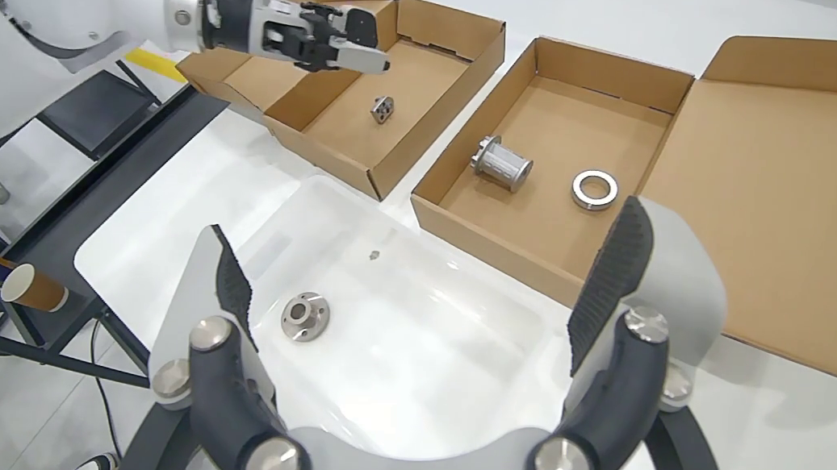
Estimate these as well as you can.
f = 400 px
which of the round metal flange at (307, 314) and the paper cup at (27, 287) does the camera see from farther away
Probably the paper cup.
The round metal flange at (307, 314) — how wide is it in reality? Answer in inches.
My estimate is 2.0 in.
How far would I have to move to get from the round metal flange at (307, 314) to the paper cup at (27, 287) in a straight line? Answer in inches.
About 22.8 in apart.
